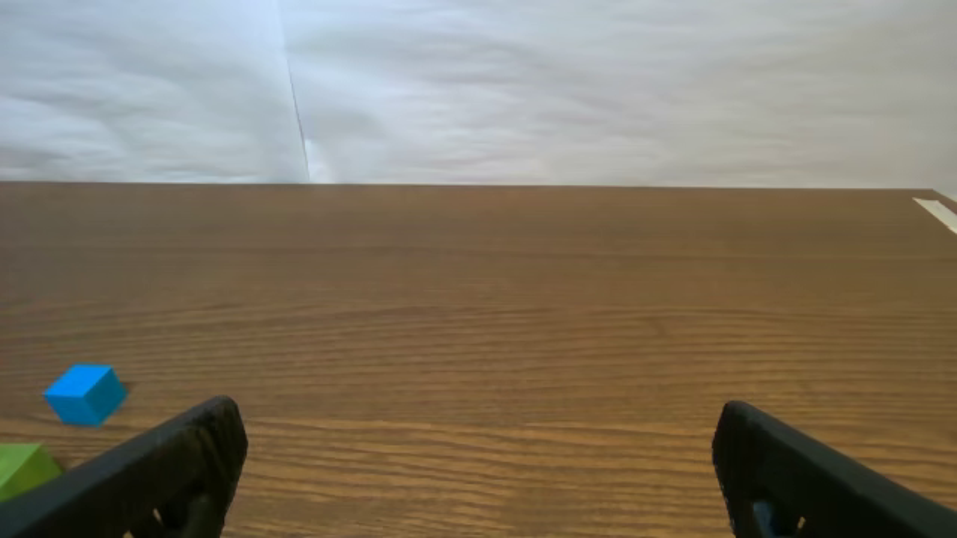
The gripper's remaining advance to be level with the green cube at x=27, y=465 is 10.2cm.
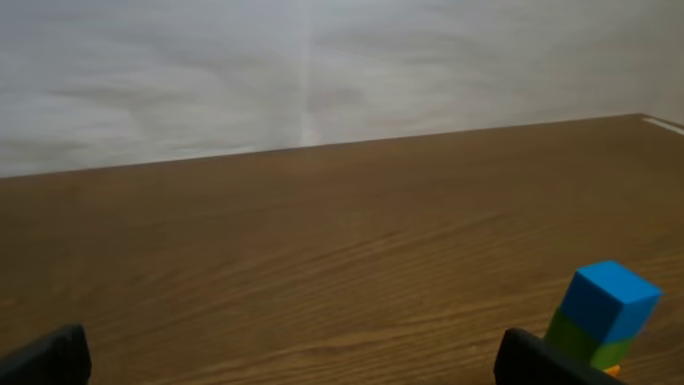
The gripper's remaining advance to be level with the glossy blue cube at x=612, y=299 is 9.7cm.
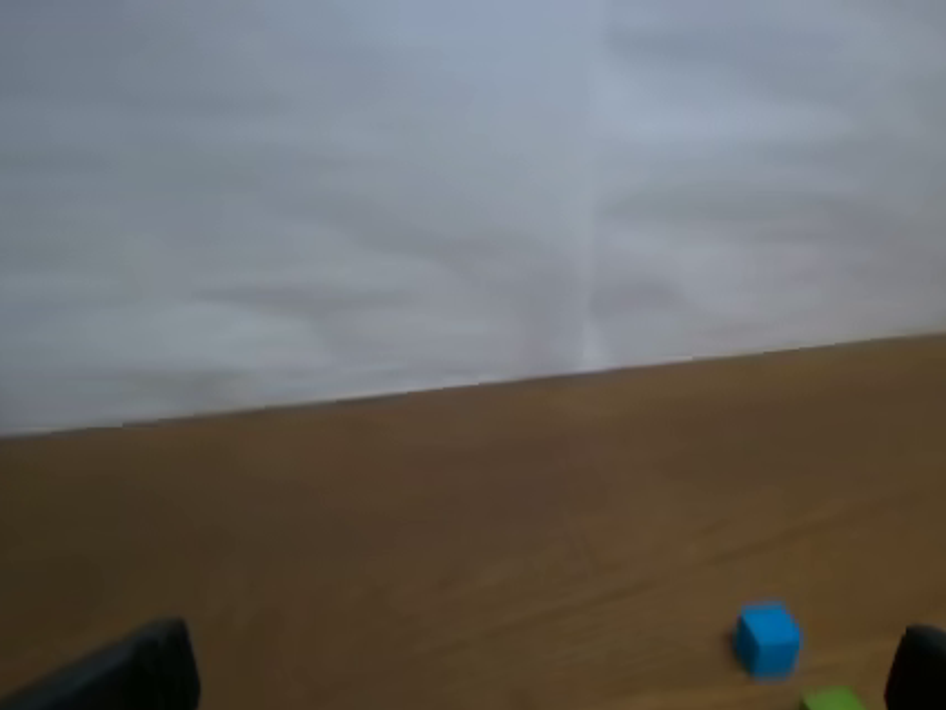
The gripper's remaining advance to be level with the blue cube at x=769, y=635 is 23.2cm.
